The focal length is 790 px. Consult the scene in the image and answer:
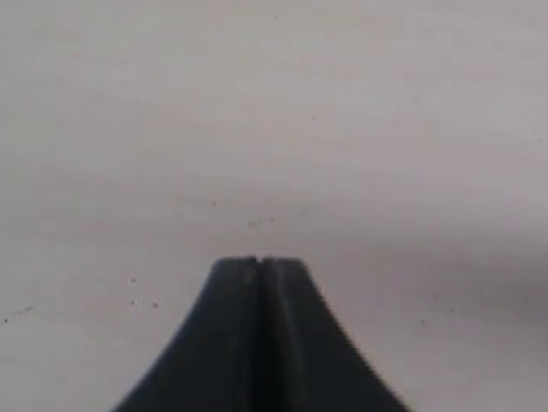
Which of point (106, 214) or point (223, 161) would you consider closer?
point (106, 214)

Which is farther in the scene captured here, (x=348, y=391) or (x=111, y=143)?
(x=111, y=143)

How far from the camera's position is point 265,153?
424 millimetres

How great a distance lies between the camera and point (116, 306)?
13.35 inches

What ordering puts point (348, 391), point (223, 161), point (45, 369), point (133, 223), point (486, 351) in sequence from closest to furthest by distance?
point (348, 391) → point (45, 369) → point (486, 351) → point (133, 223) → point (223, 161)

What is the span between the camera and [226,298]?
0.10m

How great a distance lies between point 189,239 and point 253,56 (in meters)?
0.17

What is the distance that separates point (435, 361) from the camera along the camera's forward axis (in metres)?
0.34

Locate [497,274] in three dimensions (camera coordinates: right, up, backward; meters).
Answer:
(0.103, -0.031, -0.376)

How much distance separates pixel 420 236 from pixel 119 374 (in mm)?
158

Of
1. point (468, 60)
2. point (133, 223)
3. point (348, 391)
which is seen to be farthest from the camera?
point (468, 60)

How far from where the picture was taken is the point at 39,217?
0.37 m

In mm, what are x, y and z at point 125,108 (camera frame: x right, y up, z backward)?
(-84, 55, -440)

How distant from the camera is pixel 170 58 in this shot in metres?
0.48

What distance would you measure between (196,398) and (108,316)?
0.857 ft

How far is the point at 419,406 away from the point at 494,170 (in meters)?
0.16

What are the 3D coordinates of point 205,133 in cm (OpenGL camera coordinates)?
(-3.7, 3.9, -43.1)

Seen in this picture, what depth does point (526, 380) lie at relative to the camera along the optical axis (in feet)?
1.10

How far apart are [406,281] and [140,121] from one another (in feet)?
0.56

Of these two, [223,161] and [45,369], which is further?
[223,161]

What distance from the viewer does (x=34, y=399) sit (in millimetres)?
304

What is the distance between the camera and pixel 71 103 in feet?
1.44

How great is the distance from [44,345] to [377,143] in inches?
8.27
